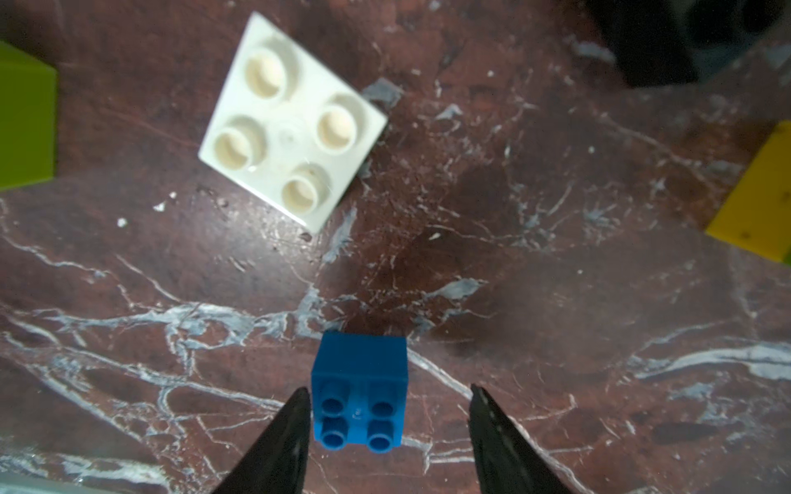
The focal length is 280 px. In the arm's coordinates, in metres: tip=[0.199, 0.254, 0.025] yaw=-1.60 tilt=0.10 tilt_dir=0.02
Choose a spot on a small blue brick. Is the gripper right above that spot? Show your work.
Small blue brick: pixel (359, 394)
Where the gripper would land: (391, 400)
Gap right in the image ~ -0.010 m
Gap up in the image ~ 0.005 m
Image right, in the arm's axes = (cos(yaw), sin(yaw)) = (cos(-1.60), sin(-1.60)) = (-0.029, -1.000)
Image up, in the arm's axes = (-sin(yaw), cos(yaw)) = (1.000, -0.029)
Move = gap right * image right + gap up * image up = -0.010 * (-0.029, -1.000) + 0.005 * (1.000, -0.029) = (0.005, 0.010) m
Goal = tip + move = (0.199, 0.254) + (0.005, 0.010) = (0.204, 0.264) m
Distance to move = sqrt(0.005**2 + 0.010**2) = 0.011 m
Lined up (within 0.02 m)? 0.011 < 0.02, so yes
